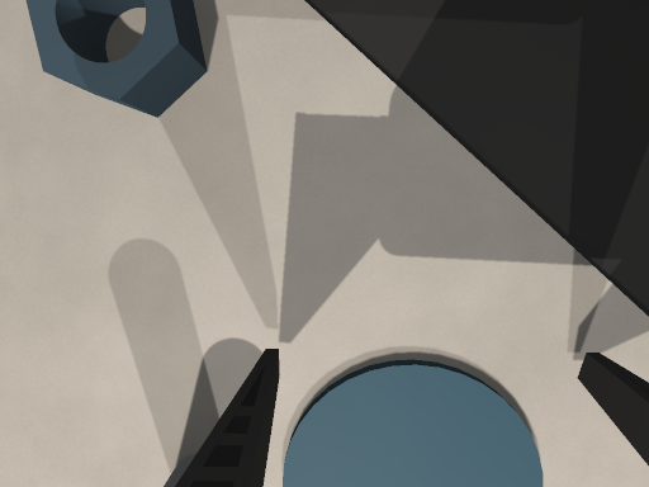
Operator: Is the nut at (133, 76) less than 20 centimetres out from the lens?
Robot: yep
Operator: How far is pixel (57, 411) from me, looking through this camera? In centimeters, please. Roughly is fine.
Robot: approx. 13 centimetres
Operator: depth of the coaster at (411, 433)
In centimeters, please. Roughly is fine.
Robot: approx. 12 centimetres
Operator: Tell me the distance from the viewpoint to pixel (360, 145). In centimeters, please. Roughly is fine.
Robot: approx. 11 centimetres
